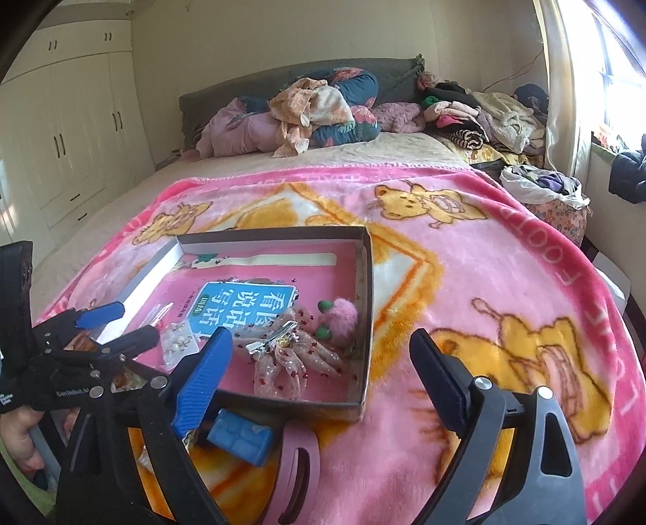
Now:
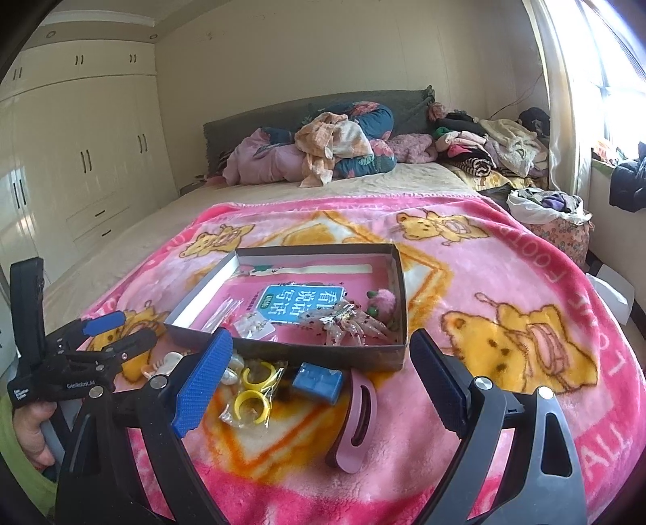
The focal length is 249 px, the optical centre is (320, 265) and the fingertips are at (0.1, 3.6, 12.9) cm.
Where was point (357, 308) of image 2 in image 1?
[303, 327]
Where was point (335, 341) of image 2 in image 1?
[265, 381]
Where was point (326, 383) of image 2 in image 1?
[248, 443]
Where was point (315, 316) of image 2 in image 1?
[245, 337]
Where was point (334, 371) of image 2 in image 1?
[260, 427]
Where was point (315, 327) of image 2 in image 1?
[243, 354]
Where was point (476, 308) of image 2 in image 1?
[474, 323]
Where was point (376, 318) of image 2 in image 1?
[328, 343]
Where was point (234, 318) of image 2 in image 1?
[161, 329]
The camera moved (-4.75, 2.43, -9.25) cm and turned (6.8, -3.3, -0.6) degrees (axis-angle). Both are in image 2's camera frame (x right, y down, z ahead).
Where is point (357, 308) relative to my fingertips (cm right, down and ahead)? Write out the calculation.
Match in image 1: (303, 327)
Lens distortion: small
With the camera's turn undone = (303, 327) rotated by (-6.8, 3.3, 0.6) degrees = (316, 359)
Shift in y = 359 − 308 = 51 px
Pixels from centre = 359 − 265 = 94 px
Depth = (focal length × move down − pixels from centre × move ahead) / shift = (249 × 2.43 − 94 × (-9.25)) / 51 = (605.07 − (-869.5)) / 51 = 1474.57 / 51 = 28.9 cm
Right of the camera = (x − centre x) × depth / focal length = (357 − 320) × 28.9 / 249 = 4.3 cm
Down from the camera = (y − centre y) × depth / focal length = (308 − 265) × 28.9 / 249 = 5.0 cm
From the fingertips = (right, down, depth) − fingertips = (4.3, 5.0, 28.9) − (0.1, 3.6, 12.9) = (4.2, 1.4, 16.0) cm
Between the fingers? no
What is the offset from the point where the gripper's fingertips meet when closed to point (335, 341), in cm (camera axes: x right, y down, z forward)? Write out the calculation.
Match in image 1: (265, 381)
Lens distortion: too large to triangulate
Depth ≈ 24.6 cm
Right of the camera ≈ 1.6 cm
Down from the camera ≈ 7.8 cm
From the fingertips = (right, down, depth) − fingertips = (1.6, 7.8, 24.6) − (0.1, 3.6, 12.9) = (1.5, 4.2, 11.7) cm
Between the fingers? no
